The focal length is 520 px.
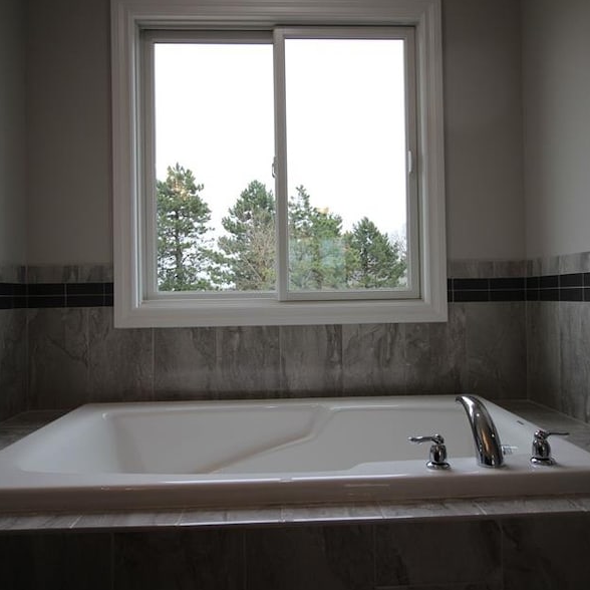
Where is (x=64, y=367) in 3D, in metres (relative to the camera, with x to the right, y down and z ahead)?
(-0.97, 0.31, 2.19)

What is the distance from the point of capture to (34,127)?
7.25ft

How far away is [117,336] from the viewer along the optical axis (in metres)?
2.18

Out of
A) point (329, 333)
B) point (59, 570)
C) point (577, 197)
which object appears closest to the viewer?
point (59, 570)

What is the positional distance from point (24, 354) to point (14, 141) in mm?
876

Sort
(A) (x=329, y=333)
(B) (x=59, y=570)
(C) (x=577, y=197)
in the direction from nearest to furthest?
(B) (x=59, y=570)
(C) (x=577, y=197)
(A) (x=329, y=333)

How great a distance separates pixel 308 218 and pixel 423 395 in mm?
919

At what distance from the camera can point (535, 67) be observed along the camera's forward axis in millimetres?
2146

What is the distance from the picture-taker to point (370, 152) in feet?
7.64

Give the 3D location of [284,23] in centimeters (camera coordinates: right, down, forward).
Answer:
(-5, -119, 227)

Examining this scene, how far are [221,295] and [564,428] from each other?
1447mm

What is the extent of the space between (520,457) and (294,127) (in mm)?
1637

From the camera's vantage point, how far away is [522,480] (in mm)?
1191

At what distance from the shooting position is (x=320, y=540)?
108cm

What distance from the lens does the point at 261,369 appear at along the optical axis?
2191 millimetres

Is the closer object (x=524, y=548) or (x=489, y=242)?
(x=524, y=548)

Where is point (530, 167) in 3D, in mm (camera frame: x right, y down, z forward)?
(1011, -549, 2209)

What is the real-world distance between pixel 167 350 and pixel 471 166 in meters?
1.54

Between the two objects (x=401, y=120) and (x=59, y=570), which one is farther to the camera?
(x=401, y=120)

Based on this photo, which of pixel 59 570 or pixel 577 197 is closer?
pixel 59 570

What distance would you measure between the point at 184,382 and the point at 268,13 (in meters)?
1.61

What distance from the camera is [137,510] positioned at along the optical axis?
115cm

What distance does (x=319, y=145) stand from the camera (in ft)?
7.60
